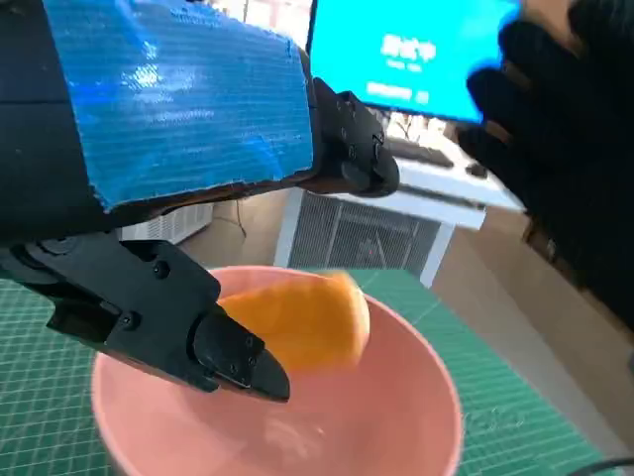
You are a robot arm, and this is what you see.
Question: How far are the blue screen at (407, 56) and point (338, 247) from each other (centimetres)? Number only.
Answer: 65.0

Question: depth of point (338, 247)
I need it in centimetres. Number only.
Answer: 139.5

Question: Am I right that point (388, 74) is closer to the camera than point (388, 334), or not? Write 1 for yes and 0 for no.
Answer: 0

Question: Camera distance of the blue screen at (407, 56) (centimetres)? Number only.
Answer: 111.8

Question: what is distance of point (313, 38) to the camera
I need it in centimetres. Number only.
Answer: 108.2

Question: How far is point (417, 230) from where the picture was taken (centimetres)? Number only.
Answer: 138.5

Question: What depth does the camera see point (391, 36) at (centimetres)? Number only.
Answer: 109.3

